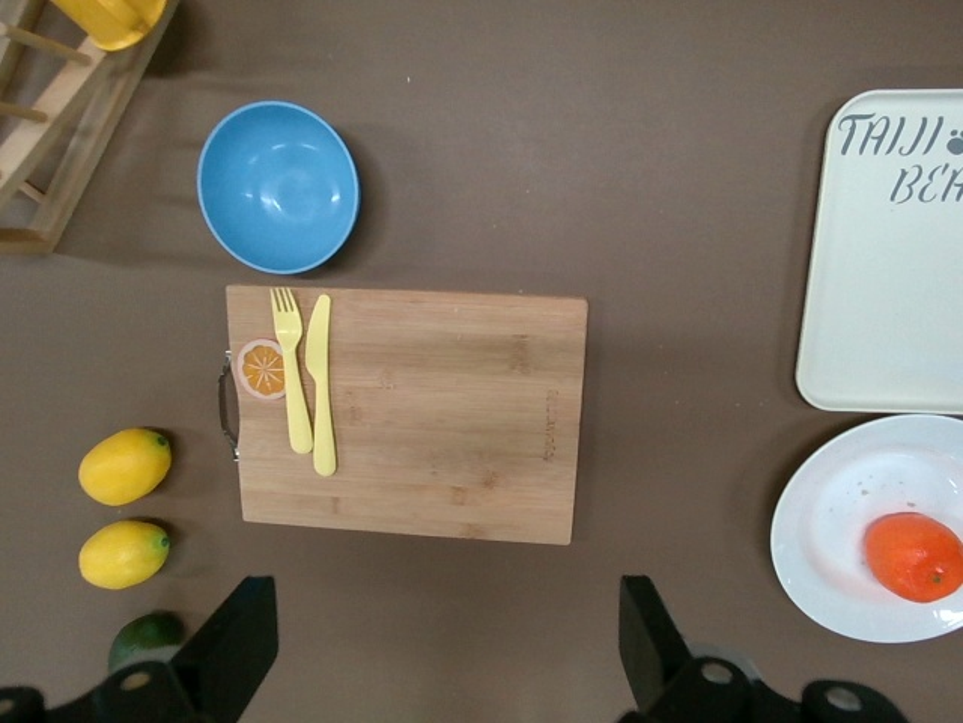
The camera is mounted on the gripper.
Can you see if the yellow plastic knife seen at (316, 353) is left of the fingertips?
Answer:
Yes
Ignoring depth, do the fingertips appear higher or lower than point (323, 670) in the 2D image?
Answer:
Higher
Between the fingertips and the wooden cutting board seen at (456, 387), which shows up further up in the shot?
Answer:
The wooden cutting board seen at (456, 387)
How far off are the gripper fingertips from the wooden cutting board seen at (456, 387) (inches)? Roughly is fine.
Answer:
Roughly 15 in
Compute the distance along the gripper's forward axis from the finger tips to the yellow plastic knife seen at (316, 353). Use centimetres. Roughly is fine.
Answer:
Roughly 38 cm
